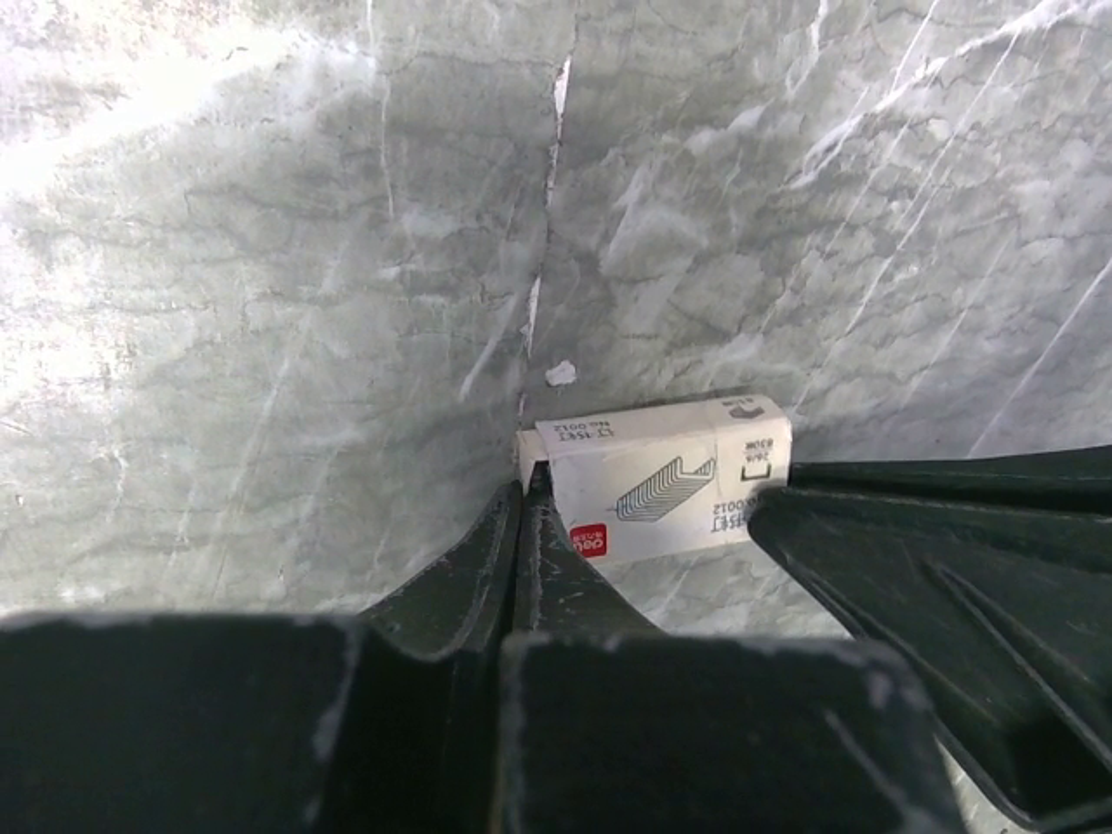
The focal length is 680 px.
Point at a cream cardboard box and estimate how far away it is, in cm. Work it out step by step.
Location: (666, 478)
Endpoints: (554, 494), (787, 465)
Apparent size = √((787 - 554)² + (494 - 465)²) = 235 px
Actual size ≈ 5.4 cm
Depth = focal length × actual size / apparent size = 680 × 5.4 / 235 = 15.6 cm
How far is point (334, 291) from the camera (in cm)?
12.7
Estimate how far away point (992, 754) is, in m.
0.136
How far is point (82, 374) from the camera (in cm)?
11.7
